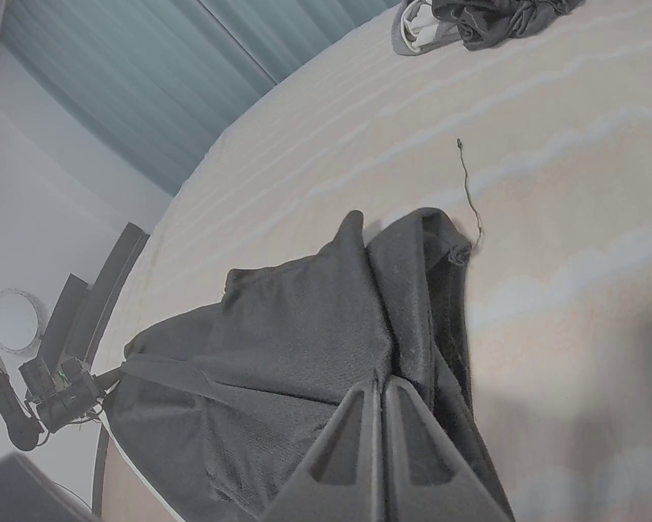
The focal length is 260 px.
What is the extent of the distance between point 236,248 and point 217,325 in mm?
111

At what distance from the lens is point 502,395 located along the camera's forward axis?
81 mm

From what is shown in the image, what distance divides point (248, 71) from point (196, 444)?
1.83 m

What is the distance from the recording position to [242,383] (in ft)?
0.56

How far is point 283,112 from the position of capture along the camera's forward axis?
59.8cm

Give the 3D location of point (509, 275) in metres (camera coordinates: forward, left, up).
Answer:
(0.100, -0.081, -0.008)

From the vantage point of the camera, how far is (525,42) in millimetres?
165

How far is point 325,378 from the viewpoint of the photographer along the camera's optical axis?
12.8cm

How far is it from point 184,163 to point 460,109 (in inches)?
98.71

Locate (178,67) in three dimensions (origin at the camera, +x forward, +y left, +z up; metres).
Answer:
(1.399, 1.016, 1.218)

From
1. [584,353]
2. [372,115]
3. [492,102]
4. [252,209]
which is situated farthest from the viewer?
[252,209]

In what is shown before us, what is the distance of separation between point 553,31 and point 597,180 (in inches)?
8.73

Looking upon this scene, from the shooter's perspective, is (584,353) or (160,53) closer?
(584,353)

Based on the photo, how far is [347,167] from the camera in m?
0.24

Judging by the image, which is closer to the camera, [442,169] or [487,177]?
[487,177]

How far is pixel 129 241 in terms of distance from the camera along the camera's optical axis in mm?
2101

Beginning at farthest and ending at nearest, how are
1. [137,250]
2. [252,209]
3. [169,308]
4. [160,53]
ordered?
1. [137,250]
2. [160,53]
3. [169,308]
4. [252,209]

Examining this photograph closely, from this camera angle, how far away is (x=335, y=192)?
23.4cm

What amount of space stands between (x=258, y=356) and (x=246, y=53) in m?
1.77

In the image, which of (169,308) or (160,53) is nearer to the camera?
(169,308)

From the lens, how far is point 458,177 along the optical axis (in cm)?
14.8

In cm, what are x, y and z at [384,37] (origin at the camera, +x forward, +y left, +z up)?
(47.2, -11.4, 50.6)

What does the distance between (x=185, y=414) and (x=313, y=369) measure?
155 mm
